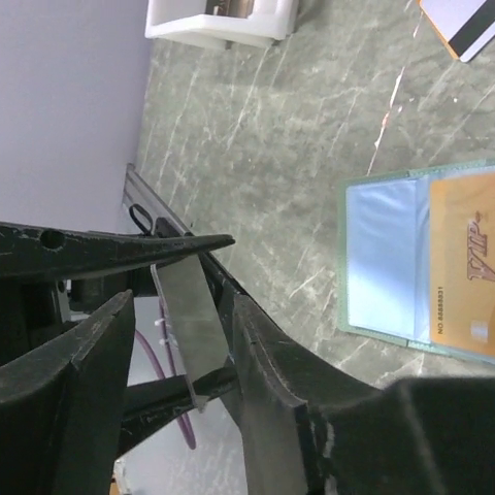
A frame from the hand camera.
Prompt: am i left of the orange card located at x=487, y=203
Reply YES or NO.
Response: YES

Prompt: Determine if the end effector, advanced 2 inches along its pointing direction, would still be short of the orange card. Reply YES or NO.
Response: YES

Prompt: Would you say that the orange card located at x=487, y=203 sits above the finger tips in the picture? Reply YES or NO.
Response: YES

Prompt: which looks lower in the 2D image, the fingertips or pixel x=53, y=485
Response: pixel x=53, y=485

